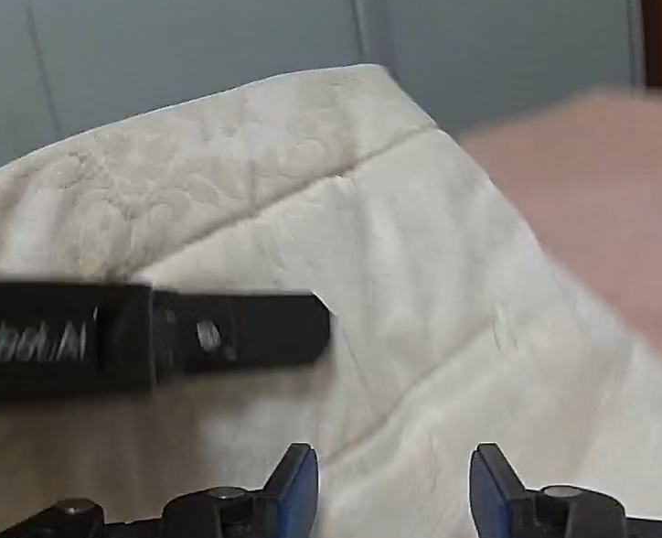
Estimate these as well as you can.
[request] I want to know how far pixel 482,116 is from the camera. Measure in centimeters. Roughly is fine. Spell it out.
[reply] one hundred twenty centimetres
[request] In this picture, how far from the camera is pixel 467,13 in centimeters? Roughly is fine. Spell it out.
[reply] one hundred thirteen centimetres
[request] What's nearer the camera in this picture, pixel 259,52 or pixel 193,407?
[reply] pixel 193,407
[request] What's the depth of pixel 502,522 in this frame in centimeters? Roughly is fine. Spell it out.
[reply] ten centimetres
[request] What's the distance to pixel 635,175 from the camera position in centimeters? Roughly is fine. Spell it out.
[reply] forty-eight centimetres
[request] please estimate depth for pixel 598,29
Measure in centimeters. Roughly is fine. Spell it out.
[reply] one hundred thirty-six centimetres
